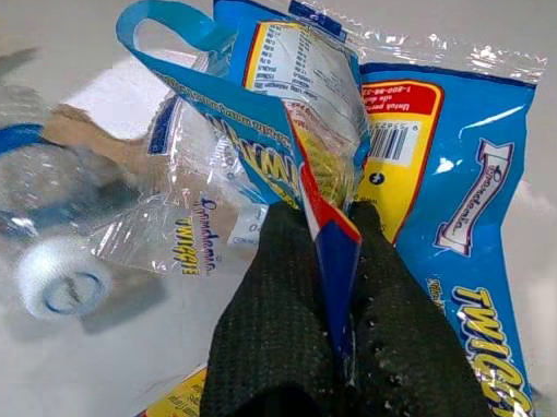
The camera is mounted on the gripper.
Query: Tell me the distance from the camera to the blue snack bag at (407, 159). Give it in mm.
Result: Approximately 120 millimeters
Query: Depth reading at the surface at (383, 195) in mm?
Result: Approximately 120 millimeters
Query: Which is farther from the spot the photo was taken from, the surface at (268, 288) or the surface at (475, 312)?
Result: The surface at (475, 312)
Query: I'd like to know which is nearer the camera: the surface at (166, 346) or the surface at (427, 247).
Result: The surface at (427, 247)
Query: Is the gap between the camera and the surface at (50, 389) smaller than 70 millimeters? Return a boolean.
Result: False
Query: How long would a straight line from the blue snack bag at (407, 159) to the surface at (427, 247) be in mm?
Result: Approximately 24 millimeters
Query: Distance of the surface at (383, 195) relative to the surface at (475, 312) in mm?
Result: Approximately 38 millimeters
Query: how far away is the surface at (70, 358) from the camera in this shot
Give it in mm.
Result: Approximately 165 millimeters
